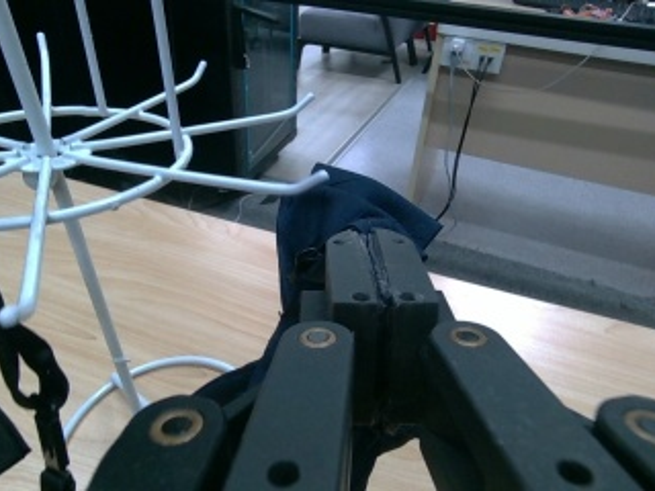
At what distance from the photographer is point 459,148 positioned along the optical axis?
140.2 cm

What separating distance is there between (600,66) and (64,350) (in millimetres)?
1343

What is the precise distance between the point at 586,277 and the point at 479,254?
0.35 metres

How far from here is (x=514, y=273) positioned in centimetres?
148.5

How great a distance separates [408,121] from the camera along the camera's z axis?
251.3 cm

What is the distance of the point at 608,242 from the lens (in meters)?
1.65

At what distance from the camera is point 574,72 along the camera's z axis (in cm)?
118.1

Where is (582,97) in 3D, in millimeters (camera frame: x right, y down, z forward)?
(701, -408, 1210)

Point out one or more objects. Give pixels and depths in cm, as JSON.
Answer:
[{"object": "wall socket", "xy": [469, 50], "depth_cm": 123.4}]

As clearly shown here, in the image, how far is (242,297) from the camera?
0.40 m

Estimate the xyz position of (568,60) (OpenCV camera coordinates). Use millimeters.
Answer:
(638, -492, 1168)

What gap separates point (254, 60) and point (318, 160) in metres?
0.63

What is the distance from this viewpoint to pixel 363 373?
0.264ft

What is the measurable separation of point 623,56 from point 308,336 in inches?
54.30

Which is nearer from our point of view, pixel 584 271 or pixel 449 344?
pixel 449 344

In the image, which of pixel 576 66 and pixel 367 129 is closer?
pixel 576 66

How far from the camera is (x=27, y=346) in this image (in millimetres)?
123
